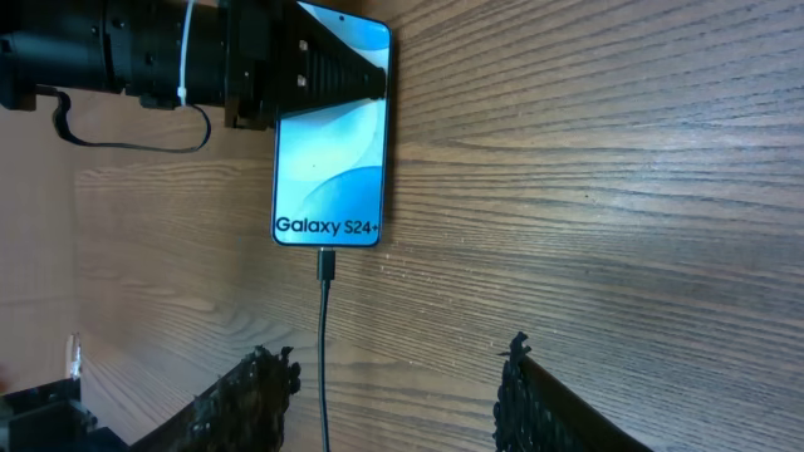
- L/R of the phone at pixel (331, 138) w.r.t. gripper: left
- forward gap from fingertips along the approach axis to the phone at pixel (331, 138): 20 centimeters
